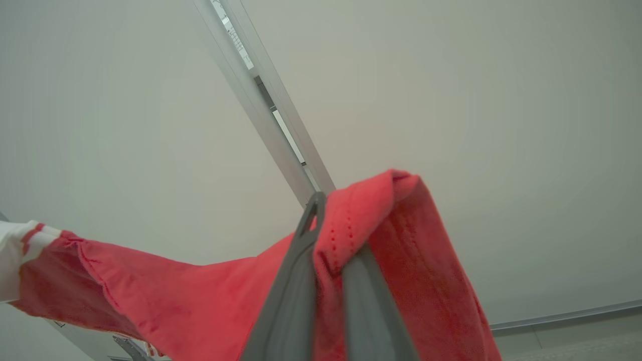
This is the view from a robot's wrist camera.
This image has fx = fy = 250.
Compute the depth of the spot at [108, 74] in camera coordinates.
about 458 millimeters
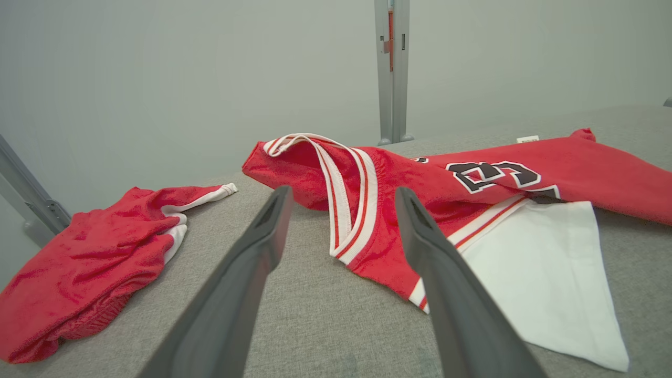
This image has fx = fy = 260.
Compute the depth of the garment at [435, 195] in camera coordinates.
about 231 millimeters
